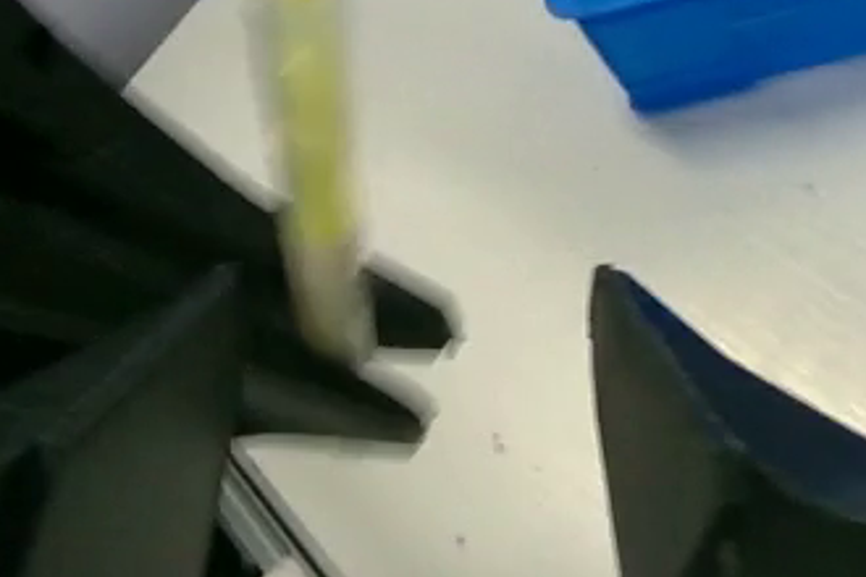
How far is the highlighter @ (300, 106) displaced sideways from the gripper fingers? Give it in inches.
Around 0.4 inches to the left.
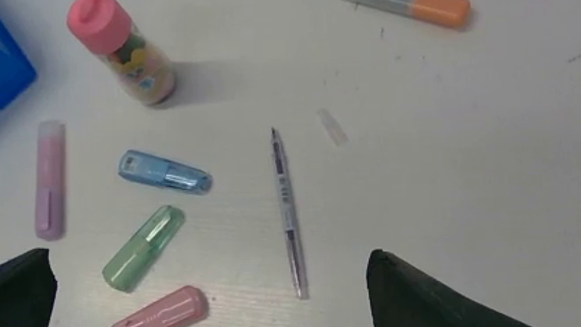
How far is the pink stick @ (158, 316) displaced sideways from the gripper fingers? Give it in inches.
Around 2.1 inches to the left.
